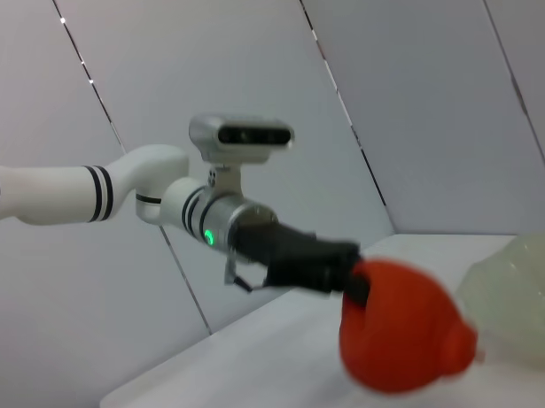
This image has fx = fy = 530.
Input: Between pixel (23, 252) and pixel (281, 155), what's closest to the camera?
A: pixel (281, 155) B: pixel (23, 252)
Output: B
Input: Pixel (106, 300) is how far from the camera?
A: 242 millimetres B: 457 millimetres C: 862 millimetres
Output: C
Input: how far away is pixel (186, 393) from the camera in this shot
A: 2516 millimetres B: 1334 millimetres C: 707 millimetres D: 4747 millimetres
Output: C
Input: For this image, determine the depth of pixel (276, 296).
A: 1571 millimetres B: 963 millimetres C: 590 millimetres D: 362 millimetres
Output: B
